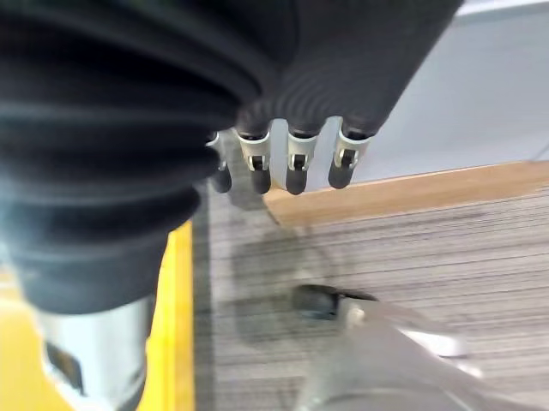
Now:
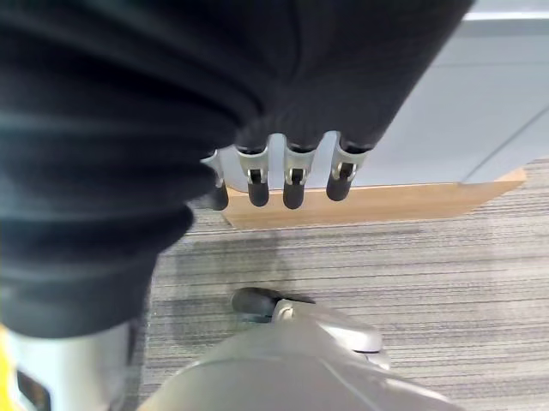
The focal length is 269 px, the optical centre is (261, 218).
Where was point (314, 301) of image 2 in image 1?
[375, 297]
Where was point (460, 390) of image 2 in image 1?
[543, 381]
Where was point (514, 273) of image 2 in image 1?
out of view
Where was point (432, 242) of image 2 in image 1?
[499, 225]
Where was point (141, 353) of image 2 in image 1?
[211, 351]
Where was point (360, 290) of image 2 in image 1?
[422, 281]
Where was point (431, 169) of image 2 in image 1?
[497, 149]
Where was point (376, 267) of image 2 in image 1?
[437, 256]
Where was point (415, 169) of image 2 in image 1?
[478, 150]
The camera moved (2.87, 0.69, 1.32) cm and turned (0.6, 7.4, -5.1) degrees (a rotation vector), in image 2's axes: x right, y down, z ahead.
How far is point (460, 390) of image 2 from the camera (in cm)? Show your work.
In image 1: (543, 381)
Lens distortion: too large to triangulate
Depth ≈ 49.2 cm
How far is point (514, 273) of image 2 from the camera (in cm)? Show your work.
In image 1: out of view, so can't triangulate
Depth ≈ 51.2 cm
